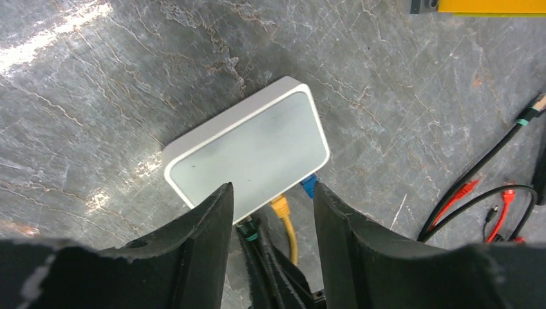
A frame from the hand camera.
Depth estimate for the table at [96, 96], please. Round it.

I'd say 16 cm.

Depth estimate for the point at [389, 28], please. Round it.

I'd say 21 cm.

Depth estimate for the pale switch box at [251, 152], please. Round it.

I'd say 18 cm.

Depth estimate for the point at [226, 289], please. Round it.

I'd say 27 cm.

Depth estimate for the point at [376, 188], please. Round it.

I'd say 29 cm.

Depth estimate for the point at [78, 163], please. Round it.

I'd say 17 cm.

